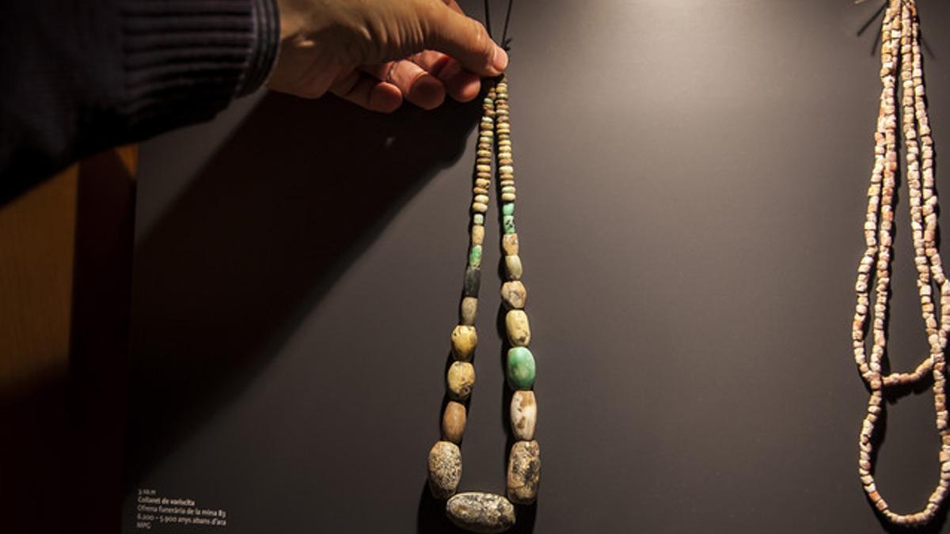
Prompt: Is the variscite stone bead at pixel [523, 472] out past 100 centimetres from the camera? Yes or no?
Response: No.

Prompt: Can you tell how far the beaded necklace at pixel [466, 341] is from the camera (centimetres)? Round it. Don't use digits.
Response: Fifty-five centimetres.

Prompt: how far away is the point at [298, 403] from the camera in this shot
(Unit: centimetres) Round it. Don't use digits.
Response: Fifty-seven centimetres.

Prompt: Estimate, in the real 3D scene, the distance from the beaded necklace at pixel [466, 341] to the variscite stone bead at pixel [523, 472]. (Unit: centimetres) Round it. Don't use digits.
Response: Nine centimetres.

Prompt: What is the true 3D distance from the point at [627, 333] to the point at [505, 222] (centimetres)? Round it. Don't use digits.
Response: Eleven centimetres.

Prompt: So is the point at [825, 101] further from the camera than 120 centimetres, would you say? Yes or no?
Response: No.

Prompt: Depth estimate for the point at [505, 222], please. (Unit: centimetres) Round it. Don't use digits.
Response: Fifty-five centimetres.

